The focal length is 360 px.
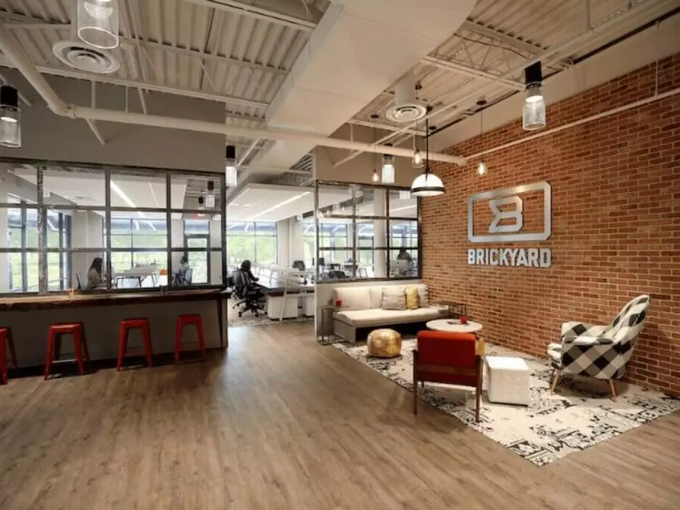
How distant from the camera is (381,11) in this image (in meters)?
2.48

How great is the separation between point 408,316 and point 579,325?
249 centimetres

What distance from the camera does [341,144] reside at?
487 cm

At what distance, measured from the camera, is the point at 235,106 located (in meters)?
5.70

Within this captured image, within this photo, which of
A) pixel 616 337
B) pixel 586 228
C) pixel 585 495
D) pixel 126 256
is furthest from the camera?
pixel 126 256

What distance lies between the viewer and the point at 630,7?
2.77 m

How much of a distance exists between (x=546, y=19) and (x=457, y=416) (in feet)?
12.8

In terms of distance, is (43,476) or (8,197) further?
(8,197)

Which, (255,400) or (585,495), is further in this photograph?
(255,400)

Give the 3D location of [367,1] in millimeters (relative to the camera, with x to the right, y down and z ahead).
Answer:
(183, -1696, 2382)

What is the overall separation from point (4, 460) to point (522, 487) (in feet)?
12.0

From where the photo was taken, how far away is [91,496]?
219 centimetres

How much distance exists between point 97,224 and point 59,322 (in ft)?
21.7

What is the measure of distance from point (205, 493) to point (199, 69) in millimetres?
4542

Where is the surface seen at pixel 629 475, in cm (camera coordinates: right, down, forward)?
(195, 149, 244)

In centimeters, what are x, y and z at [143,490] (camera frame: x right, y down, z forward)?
(-126, 151, 225)

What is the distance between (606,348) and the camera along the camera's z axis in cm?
348

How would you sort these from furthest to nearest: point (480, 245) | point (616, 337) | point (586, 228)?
point (480, 245), point (586, 228), point (616, 337)

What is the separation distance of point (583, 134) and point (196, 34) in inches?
182

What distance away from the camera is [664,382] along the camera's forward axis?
373 cm

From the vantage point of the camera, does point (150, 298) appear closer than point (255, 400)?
No

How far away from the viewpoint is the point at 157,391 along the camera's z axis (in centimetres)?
386

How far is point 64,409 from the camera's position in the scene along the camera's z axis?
3.40m
